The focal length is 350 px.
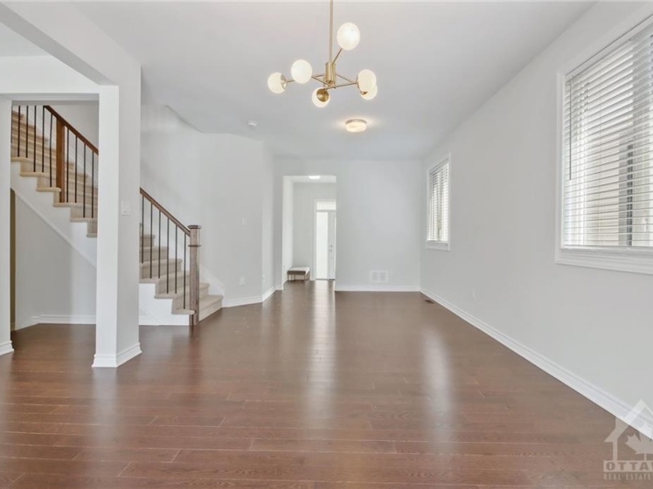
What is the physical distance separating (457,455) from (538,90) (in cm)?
292

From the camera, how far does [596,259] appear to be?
234 centimetres

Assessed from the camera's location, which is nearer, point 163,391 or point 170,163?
point 163,391

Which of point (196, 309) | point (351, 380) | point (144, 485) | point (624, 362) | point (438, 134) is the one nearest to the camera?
point (144, 485)

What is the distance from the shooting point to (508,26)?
2.60m

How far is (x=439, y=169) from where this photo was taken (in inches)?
245

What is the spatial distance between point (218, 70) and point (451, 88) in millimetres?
2341

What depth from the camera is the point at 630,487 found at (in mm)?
1551

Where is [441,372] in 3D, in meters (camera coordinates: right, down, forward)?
(0.92, 1.02, 2.83)

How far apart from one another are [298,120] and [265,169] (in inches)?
69.7

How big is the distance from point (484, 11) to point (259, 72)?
1.96 m

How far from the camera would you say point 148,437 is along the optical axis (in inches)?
74.2

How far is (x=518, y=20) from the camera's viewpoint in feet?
8.29

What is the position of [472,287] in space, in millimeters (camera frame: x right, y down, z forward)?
(1853, 549, 4500)

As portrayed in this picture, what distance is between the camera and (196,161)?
5614 millimetres

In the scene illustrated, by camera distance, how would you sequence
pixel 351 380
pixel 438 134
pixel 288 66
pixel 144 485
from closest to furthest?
1. pixel 144 485
2. pixel 351 380
3. pixel 288 66
4. pixel 438 134

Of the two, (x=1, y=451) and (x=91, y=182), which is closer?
(x=1, y=451)

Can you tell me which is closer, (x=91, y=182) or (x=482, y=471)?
(x=482, y=471)

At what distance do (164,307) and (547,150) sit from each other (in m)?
4.32

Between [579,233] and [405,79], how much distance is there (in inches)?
81.6

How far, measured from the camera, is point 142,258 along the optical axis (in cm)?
472

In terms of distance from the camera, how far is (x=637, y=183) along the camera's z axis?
2096mm

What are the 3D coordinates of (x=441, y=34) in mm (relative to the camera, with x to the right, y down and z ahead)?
(876, -1598, 2693)
